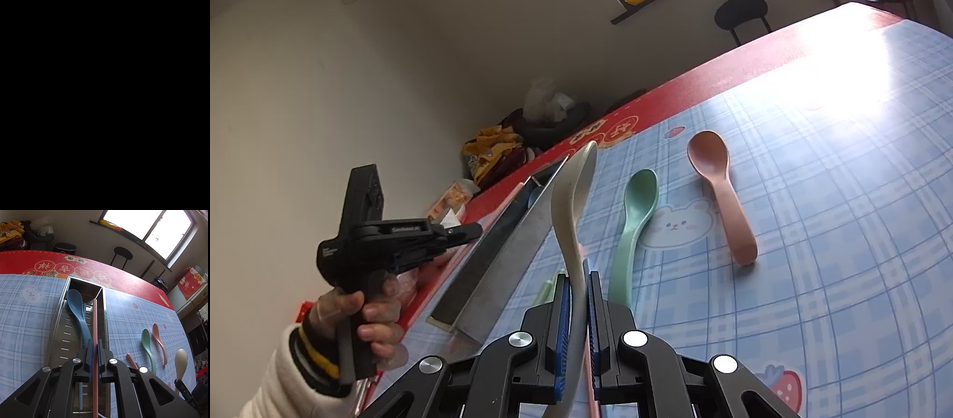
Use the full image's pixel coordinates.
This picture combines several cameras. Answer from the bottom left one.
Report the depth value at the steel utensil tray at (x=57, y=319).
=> Around 140 mm.
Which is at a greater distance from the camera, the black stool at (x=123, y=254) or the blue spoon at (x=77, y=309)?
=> The black stool.
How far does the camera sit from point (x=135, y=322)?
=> Around 290 mm.
